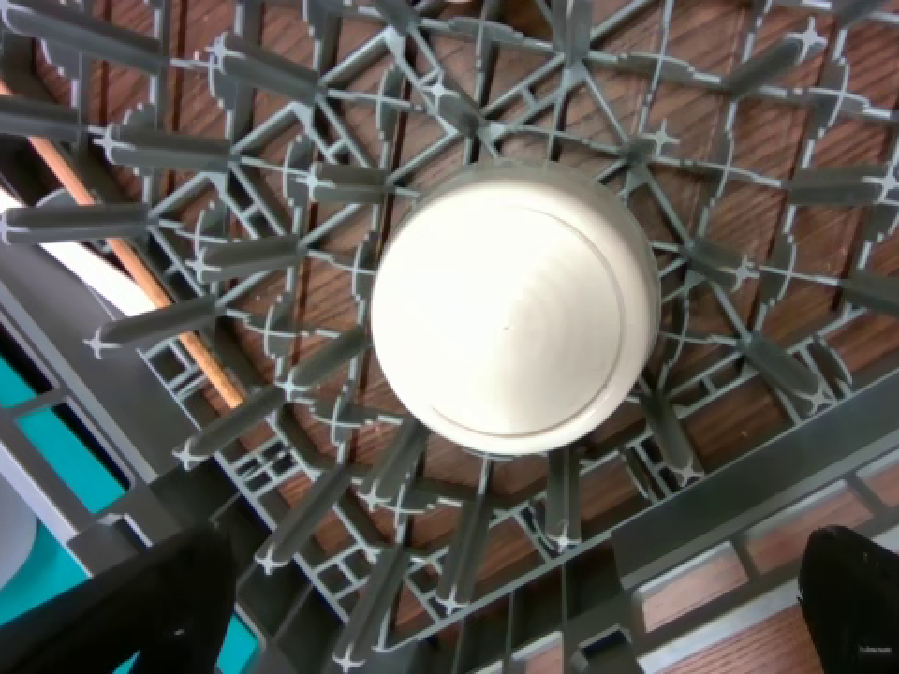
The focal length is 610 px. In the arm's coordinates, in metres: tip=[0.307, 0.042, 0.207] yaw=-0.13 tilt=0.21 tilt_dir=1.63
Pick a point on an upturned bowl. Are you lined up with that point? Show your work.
Upturned bowl: pixel (514, 309)
Spot straight below the gripper: (533, 364)
Offset right in the image ≈ -0.006 m
Offset up in the image ≈ 0.018 m
Image right, in the arm's axes = (cos(yaw), sin(yaw)) = (cos(-0.13), sin(-0.13)) = (0.992, -0.130)
Image up, in the arm's axes = (-sin(yaw), cos(yaw)) = (0.130, 0.992)
Move = offset right × image right + offset up × image up = -0.006 × (0.992, -0.130) + 0.018 × (0.130, 0.992) = (-0.004, 0.019) m
Target = tip + move = (0.307, 0.042) + (-0.004, 0.019) = (0.303, 0.061) m
Length of the move = √((-0.004)² + 0.019²) = 0.019 m
Lined up (within 0.02 m)? 0.019 < 0.02, so yes
